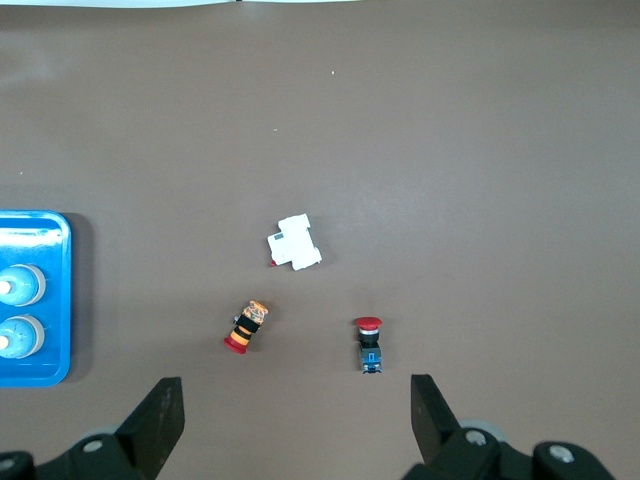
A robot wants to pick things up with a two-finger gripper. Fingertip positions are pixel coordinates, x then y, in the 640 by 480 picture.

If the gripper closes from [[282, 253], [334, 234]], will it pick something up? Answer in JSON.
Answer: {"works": false, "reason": "finger_hits_object"}

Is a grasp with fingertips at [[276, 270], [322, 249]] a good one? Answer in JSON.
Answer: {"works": true}

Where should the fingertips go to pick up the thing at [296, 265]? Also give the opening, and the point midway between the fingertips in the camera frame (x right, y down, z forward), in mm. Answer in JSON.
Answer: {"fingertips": [[266, 253], [317, 235]], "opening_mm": 83, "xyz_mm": [-46, 5, 595]}

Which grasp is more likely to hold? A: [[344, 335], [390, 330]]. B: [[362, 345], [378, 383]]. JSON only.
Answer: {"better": "A", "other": "finger_hits_object"}

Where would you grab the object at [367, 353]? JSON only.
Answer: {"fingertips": [[352, 343], [384, 342]]}

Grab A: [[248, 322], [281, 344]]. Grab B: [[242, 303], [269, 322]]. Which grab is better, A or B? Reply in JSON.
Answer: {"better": "B", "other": "finger_hits_object"}

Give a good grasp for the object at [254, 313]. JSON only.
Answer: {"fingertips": [[230, 313], [264, 332]]}

